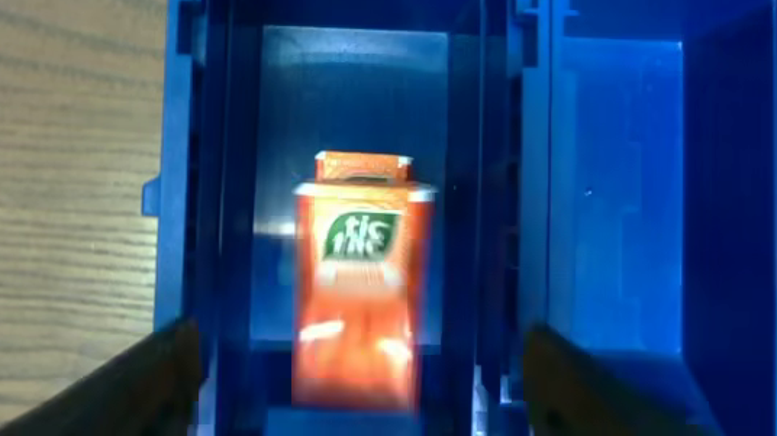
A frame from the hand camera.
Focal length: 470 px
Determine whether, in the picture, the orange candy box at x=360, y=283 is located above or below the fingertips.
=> above
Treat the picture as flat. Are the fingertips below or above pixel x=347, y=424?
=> above
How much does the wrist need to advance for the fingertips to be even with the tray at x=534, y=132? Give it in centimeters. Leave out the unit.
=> 4.9
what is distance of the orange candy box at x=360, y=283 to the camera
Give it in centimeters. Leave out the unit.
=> 15.5
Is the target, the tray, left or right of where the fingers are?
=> right
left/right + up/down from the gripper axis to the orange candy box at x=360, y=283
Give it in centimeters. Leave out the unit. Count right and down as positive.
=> -0.1, 2.6
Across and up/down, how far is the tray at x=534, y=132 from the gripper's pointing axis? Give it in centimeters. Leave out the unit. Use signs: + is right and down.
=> 4.5, -3.0
